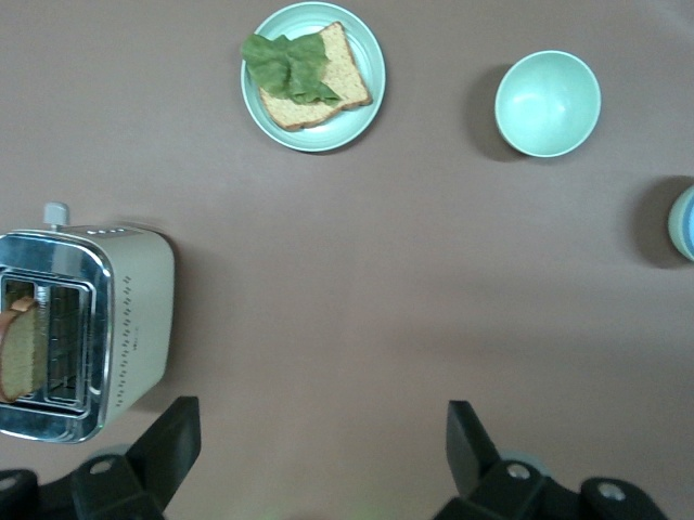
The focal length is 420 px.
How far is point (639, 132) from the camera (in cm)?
59.3
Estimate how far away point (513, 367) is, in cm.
64.2
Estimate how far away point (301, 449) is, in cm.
67.1
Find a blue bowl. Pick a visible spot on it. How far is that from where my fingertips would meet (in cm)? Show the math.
Where the fingertips would meet: at (324, 423), depth ≈ 16.4 cm
Blue bowl: at (548, 94), depth ≈ 57.5 cm
Ahead = object depth - fingertip depth = 57.5 - 16.4 = 41.1 cm
Right of the fingertips ≈ 28.3 cm
Down from the fingertips ≈ -29.7 cm
Total distance = √(ahead² + right² + down²) = √(41.1² + 28.3² + (-29.7)²) = 58.1 cm
